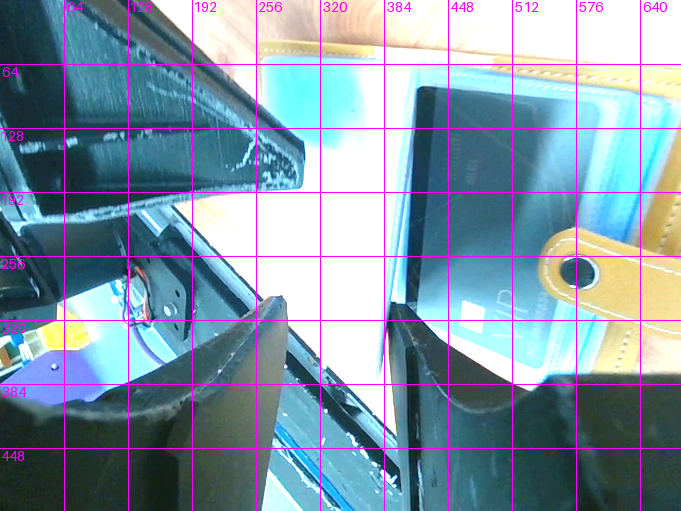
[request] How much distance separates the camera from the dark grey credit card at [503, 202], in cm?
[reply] 13.6 centimetres
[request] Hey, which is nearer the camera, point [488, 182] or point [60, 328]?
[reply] Point [488, 182]
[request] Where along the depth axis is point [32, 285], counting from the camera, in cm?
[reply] 31.2 centimetres
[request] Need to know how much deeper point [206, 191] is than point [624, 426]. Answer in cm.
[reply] 11.8 centimetres
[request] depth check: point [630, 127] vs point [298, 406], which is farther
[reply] Point [298, 406]
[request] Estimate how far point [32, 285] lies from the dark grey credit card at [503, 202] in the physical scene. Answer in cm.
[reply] 31.3 centimetres
